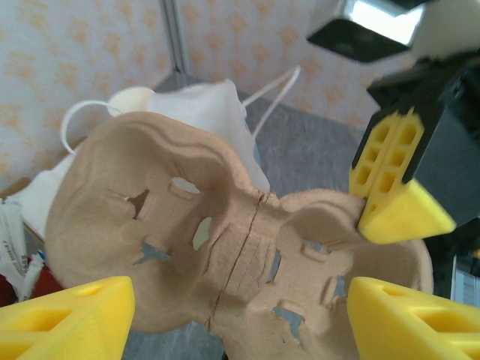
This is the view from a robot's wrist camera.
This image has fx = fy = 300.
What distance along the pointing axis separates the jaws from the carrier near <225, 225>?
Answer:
53 millimetres
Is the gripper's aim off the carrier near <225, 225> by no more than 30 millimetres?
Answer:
yes
